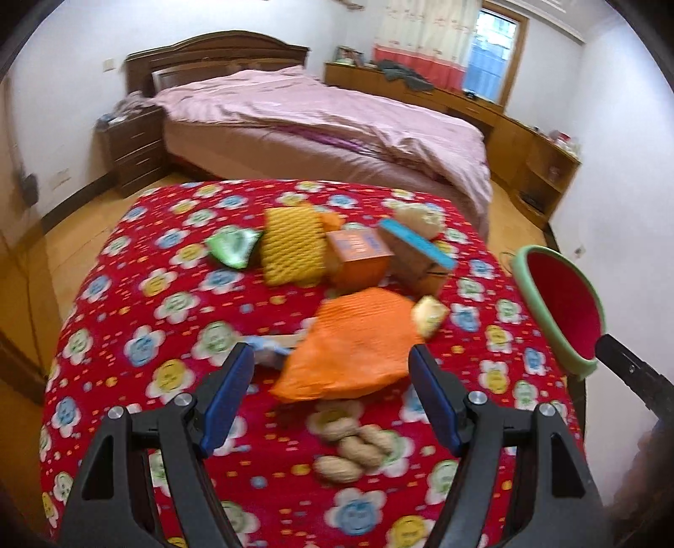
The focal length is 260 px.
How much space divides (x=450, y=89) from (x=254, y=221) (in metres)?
3.357

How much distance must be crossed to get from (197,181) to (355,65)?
2.801 meters

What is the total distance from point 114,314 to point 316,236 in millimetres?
229

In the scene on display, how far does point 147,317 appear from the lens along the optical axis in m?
0.196

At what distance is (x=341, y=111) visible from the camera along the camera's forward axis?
1.142m

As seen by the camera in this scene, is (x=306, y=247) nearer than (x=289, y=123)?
Yes

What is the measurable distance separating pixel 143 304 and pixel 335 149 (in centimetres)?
85.8

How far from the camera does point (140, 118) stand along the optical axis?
1.015 metres

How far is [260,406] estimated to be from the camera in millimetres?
168

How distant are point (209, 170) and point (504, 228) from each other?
2.058 metres

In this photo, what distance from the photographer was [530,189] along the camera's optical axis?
1.970 meters

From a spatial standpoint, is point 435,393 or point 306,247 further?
point 306,247

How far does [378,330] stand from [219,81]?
2174 mm

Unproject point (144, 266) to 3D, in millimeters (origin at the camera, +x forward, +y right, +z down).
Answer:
(235, -214, -14)

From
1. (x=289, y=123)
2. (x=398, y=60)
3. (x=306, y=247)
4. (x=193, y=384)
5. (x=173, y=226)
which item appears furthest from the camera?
(x=398, y=60)

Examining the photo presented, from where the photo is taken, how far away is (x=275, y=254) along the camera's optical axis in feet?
0.799

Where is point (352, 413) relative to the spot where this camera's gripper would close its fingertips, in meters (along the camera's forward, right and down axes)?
(0.043, 0.014, 0.065)

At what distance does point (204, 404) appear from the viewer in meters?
0.070

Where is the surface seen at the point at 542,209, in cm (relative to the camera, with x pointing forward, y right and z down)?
(189.3, 208.1, -69.3)

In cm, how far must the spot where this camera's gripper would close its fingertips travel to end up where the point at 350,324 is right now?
6.7

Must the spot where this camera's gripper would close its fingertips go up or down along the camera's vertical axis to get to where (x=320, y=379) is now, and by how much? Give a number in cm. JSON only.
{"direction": "down", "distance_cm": 3.0}

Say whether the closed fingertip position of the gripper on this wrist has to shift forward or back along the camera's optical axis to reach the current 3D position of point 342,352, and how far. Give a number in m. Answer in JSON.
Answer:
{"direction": "forward", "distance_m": 0.049}

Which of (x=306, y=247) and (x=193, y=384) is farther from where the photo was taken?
(x=306, y=247)

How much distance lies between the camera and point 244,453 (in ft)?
0.460

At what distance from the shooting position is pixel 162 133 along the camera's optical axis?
1.218 m

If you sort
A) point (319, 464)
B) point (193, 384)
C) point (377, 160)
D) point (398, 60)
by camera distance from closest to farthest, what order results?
point (319, 464), point (193, 384), point (377, 160), point (398, 60)

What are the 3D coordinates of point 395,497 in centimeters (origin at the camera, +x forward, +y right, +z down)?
(12.9, 4.3, 15.3)
